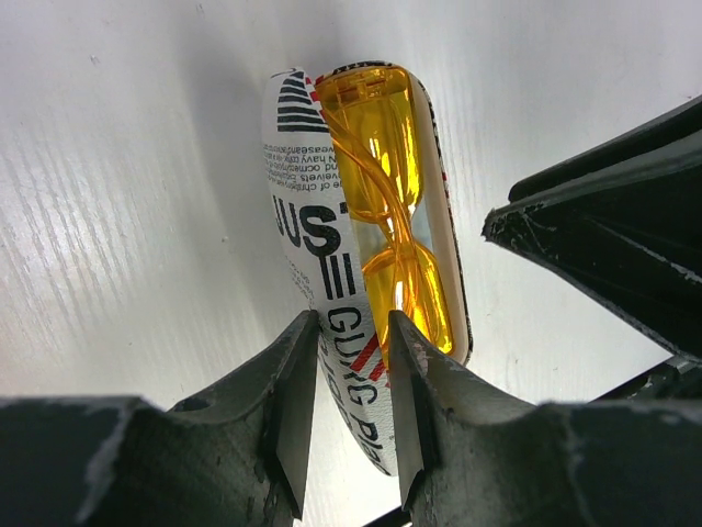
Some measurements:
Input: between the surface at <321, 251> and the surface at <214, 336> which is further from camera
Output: surface at <214, 336>
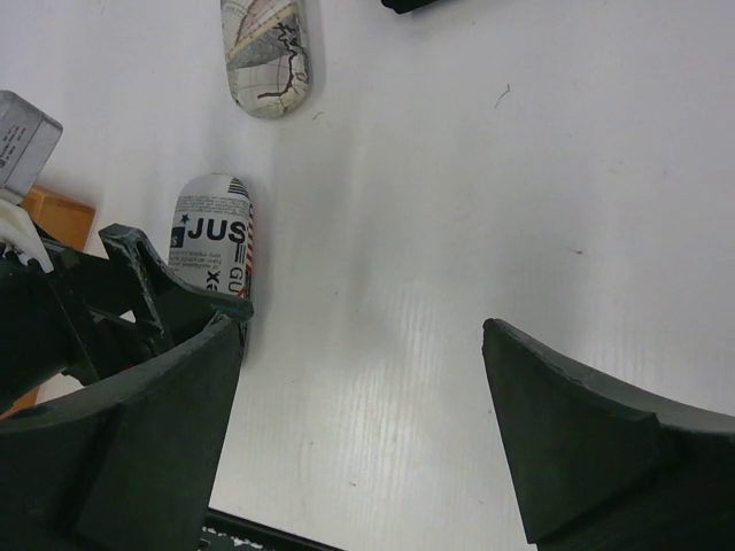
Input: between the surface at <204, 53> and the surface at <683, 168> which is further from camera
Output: surface at <204, 53>
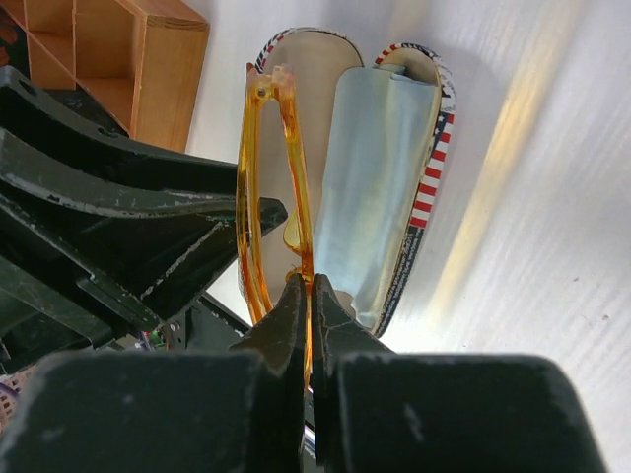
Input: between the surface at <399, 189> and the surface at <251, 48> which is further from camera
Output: surface at <251, 48>
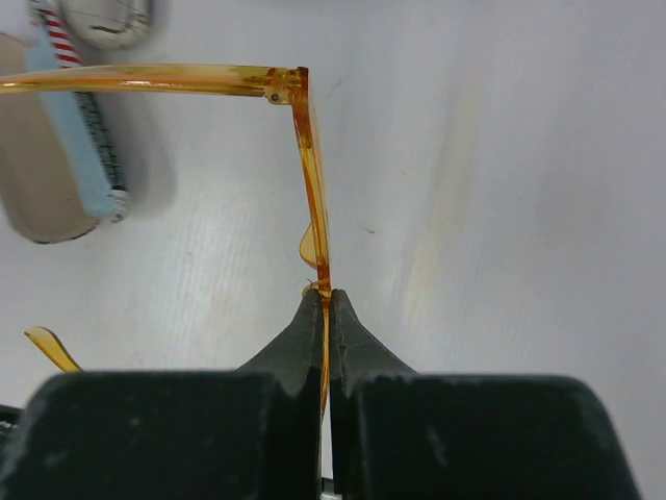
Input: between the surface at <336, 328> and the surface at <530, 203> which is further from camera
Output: surface at <530, 203>
